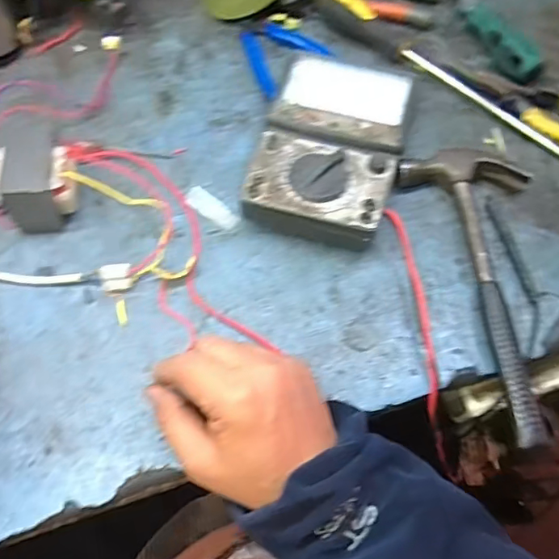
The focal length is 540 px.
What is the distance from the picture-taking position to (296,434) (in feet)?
1.06

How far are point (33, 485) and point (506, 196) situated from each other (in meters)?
0.43

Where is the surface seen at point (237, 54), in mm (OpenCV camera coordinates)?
(-43, -222, 553)

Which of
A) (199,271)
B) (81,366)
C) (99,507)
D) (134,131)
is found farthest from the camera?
(134,131)

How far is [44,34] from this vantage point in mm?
561

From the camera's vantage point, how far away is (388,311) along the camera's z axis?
42.5 centimetres

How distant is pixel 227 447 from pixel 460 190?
0.956 ft

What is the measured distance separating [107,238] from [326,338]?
20.1 cm

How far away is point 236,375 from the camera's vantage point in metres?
0.32

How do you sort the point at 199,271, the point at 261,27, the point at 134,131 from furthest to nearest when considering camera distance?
the point at 261,27 > the point at 134,131 > the point at 199,271

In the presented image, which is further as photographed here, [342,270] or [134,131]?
[134,131]

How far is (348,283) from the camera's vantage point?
1.421 ft

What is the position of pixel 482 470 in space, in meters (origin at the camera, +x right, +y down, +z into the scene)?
(0.415, 0.392, 1.104)

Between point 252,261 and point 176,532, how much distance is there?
0.37 m

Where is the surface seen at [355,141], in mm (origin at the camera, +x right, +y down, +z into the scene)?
(60, -108, 440)

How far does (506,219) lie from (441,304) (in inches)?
3.88

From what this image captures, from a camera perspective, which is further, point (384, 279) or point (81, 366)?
point (384, 279)

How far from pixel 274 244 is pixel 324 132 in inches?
3.81

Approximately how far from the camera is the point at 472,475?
1.11 meters

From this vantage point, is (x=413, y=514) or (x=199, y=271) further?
(x=199, y=271)

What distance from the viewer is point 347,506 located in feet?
1.05

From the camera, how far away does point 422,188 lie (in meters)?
0.48

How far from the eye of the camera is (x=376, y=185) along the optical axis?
16.84 inches
